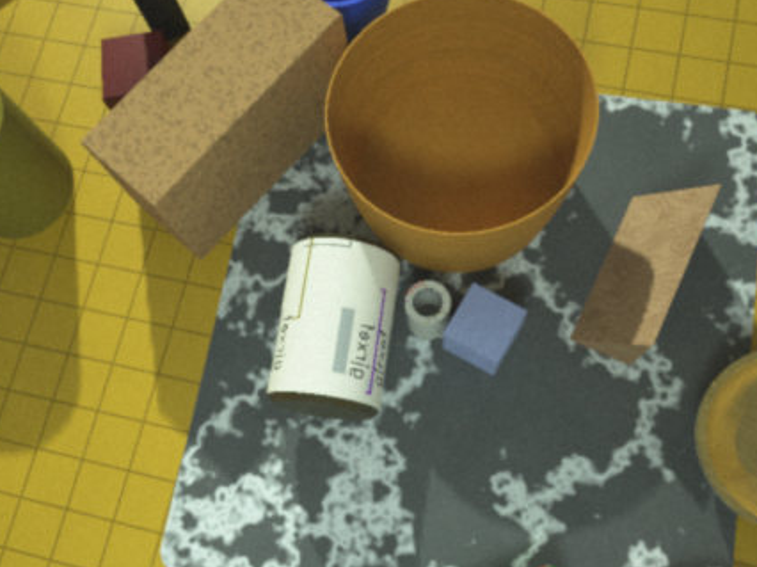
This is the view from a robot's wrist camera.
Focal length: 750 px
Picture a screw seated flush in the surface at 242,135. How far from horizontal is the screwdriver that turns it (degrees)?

0

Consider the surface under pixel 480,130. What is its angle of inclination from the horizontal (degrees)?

0

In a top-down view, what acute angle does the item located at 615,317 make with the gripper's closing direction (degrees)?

65

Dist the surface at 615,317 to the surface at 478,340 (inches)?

3.7

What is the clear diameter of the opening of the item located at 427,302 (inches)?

0.8

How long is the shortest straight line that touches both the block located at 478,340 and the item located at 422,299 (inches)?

0.2

